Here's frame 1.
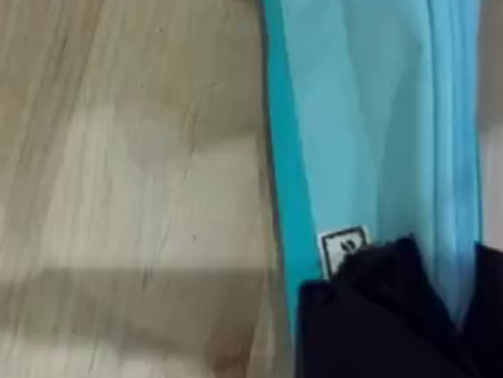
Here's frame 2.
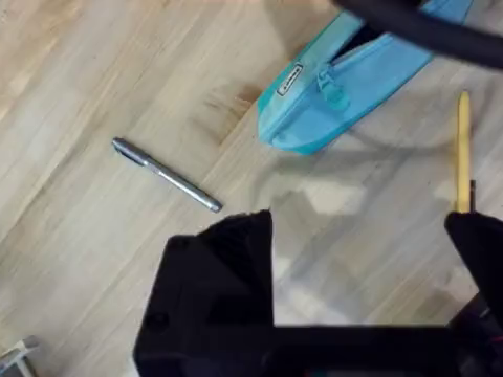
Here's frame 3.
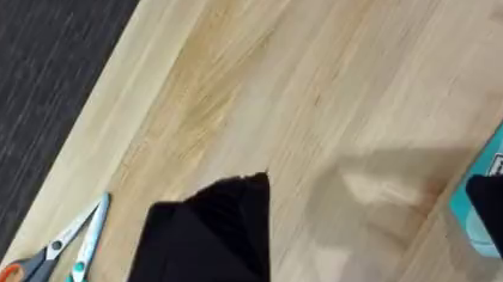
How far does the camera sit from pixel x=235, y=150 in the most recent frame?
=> Roughly 46.6 centimetres
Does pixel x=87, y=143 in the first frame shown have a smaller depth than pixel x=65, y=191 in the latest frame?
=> Yes
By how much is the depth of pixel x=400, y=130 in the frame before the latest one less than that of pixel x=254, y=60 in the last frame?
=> 10.5 centimetres
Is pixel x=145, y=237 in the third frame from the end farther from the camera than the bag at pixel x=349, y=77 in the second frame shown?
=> No
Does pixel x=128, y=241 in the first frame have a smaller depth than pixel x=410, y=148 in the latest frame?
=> Yes
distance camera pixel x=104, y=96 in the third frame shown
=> Roughly 54.2 centimetres
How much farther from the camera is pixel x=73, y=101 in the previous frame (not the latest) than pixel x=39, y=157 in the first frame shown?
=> 18.8 centimetres
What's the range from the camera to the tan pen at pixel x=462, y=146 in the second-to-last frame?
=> Roughly 34.6 centimetres
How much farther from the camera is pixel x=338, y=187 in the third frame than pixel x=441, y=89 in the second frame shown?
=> 6.2 centimetres
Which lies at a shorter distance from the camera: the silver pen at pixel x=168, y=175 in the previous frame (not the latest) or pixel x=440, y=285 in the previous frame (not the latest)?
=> Pixel x=440, y=285 in the previous frame (not the latest)
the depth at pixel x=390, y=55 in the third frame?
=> Roughly 41.4 centimetres
